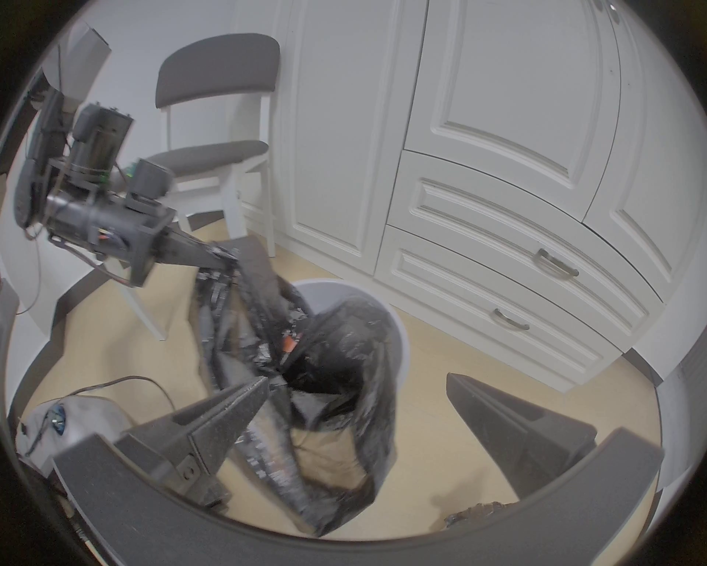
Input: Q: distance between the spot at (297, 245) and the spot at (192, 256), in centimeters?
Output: 58.9 cm
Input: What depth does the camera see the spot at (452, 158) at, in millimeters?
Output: 307 mm
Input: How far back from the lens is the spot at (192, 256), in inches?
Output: 5.9 in
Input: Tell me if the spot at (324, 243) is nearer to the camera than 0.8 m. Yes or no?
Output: yes
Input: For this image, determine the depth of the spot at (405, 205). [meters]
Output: 0.416 m
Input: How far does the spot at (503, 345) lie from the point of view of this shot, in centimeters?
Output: 45.0 cm
